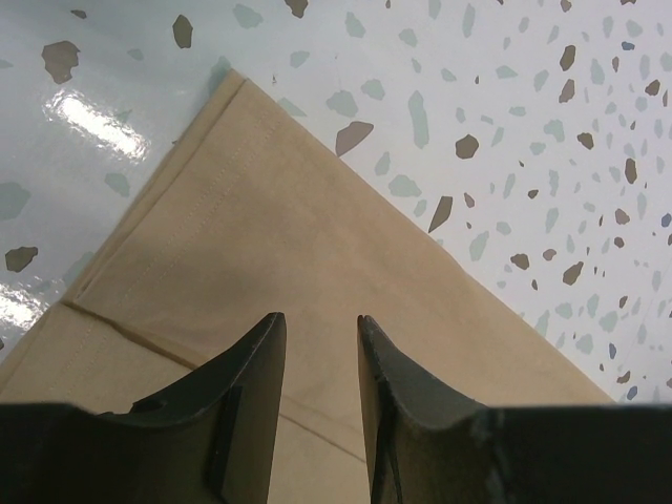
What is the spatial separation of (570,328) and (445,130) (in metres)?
0.189

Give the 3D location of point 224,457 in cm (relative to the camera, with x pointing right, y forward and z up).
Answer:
(-1.9, 6.7, -3.3)

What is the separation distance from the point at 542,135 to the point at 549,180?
0.032 metres

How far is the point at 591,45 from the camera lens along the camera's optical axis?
295 millimetres

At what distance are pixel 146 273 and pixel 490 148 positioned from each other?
0.215 meters

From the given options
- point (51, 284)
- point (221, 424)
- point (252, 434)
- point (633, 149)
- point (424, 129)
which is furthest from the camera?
point (633, 149)

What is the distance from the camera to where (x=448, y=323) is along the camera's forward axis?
0.863 ft

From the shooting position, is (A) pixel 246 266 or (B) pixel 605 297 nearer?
(A) pixel 246 266

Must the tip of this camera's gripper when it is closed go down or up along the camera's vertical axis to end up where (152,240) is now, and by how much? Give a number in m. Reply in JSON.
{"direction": "up", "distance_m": 0.031}

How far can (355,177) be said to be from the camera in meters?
0.224

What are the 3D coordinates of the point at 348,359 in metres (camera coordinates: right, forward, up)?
(0.003, 0.234, -0.060)

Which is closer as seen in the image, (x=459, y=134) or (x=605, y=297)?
(x=459, y=134)

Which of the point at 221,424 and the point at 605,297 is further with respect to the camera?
the point at 605,297

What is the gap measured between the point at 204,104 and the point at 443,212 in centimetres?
14.8

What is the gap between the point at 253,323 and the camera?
0.208 metres

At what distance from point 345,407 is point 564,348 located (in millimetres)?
189

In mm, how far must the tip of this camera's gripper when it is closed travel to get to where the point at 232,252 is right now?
73

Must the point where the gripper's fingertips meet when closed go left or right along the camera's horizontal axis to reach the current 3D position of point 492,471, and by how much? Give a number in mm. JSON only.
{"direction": "right", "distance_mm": 20}

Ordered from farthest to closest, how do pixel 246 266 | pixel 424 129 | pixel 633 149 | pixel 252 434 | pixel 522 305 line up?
pixel 633 149 → pixel 522 305 → pixel 424 129 → pixel 246 266 → pixel 252 434

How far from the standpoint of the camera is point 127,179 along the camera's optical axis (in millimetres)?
177

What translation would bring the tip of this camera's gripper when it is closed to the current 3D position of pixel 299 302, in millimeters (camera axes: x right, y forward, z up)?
(-15, 69, -1)

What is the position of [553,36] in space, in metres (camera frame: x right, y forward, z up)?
(0.145, 0.278, 0.150)

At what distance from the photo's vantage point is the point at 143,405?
2.79 inches

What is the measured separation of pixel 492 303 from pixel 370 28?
0.615ft

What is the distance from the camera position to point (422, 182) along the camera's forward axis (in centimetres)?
24.3

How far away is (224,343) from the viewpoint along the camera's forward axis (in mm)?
203

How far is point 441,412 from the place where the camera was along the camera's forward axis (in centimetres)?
6.7
